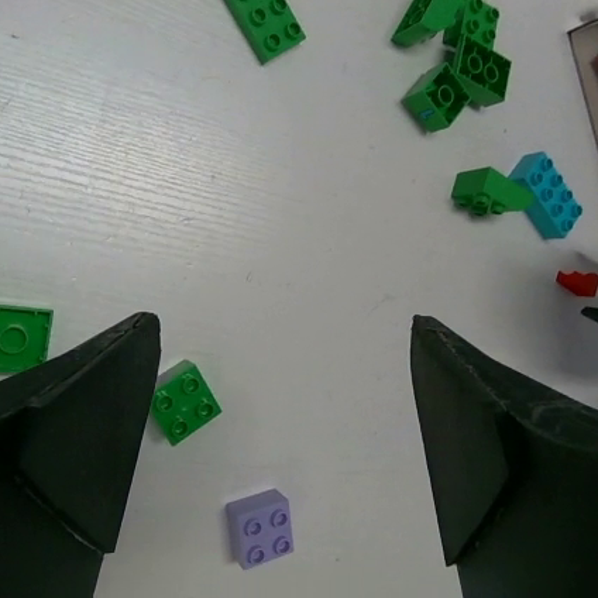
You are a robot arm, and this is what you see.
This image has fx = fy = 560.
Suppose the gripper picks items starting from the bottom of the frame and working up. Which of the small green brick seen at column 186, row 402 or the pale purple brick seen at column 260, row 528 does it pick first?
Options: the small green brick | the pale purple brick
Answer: the pale purple brick
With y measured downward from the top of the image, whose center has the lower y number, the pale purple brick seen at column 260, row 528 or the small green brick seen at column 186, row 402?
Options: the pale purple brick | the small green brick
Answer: the small green brick
